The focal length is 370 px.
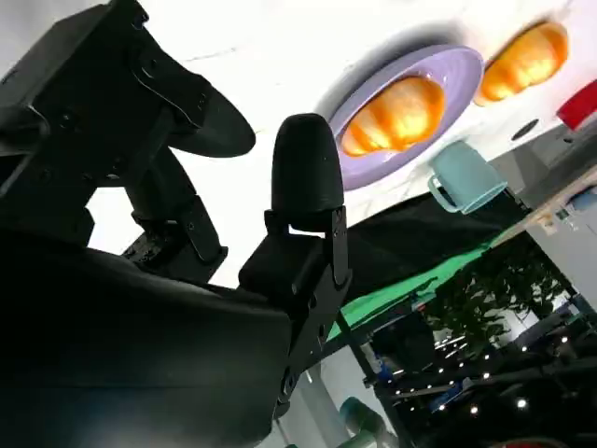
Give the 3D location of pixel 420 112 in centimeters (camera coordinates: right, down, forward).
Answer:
(11.0, -10.4, 32.9)

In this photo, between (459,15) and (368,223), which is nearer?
(459,15)

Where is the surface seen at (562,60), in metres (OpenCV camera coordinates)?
(0.278, -0.177, 0.382)

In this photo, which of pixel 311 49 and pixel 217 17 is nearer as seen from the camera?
pixel 217 17

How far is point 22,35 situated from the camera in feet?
0.549

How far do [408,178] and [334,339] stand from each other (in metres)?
0.651

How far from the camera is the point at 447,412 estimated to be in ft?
15.900

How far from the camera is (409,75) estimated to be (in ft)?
1.091

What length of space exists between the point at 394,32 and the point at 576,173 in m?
1.928

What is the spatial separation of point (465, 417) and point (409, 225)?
477.9 centimetres

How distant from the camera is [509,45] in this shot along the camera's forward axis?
390 mm

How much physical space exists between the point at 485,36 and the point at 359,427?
56.12 inches

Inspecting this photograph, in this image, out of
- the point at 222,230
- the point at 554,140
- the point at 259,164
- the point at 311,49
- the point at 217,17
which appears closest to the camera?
the point at 217,17

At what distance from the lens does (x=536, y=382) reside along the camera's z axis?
4.478 m

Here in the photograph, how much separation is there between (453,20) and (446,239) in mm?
872

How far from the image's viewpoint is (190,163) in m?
0.295

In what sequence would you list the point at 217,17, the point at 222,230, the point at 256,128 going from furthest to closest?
the point at 222,230, the point at 256,128, the point at 217,17

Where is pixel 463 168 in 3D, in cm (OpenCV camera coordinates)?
(24.8, -9.0, 55.1)

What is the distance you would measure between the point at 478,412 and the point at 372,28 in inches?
219.98

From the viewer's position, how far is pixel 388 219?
3.590ft

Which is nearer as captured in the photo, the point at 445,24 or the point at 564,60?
the point at 445,24

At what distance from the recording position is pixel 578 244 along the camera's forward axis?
2.205 metres

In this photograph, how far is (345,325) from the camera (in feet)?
3.123
